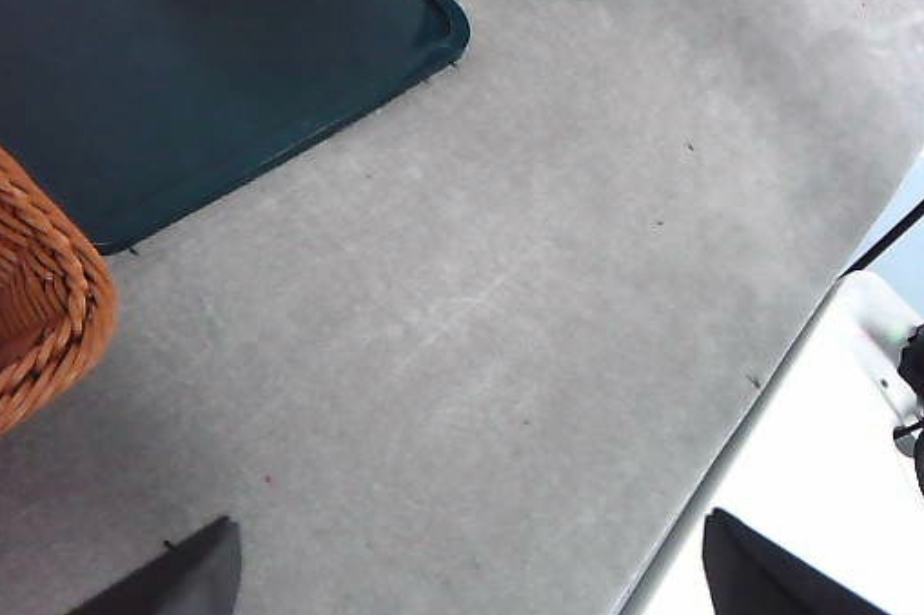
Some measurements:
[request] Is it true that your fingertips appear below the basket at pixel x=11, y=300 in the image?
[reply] Yes.
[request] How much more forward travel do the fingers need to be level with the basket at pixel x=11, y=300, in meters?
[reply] About 0.160 meters, forward only.
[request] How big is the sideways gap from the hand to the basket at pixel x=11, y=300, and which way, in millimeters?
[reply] Maybe 156 millimeters left.
